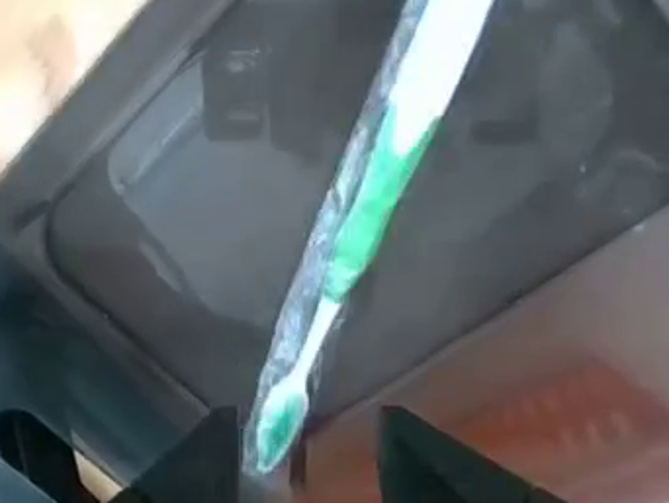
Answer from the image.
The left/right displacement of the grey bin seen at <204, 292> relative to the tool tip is 1 inch left.
